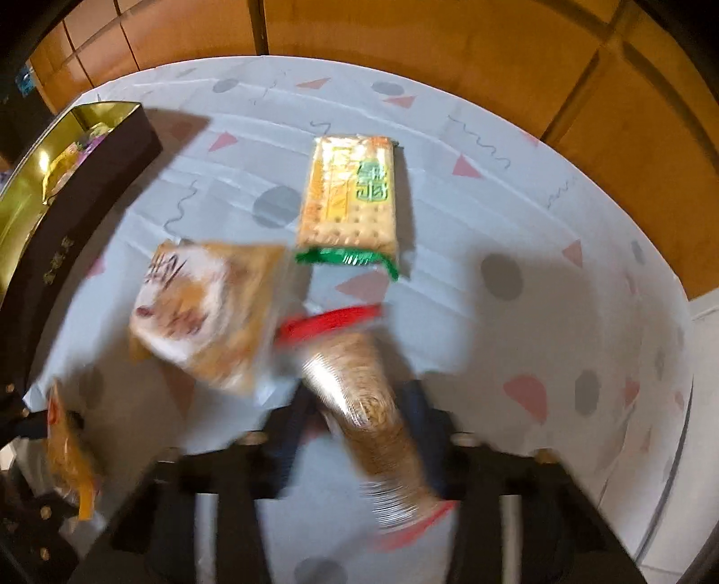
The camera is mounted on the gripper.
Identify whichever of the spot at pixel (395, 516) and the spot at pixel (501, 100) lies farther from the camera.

spot at pixel (501, 100)

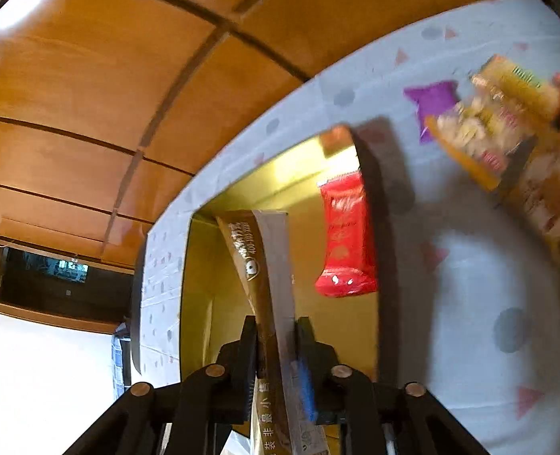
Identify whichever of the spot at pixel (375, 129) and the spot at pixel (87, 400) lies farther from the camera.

spot at pixel (87, 400)

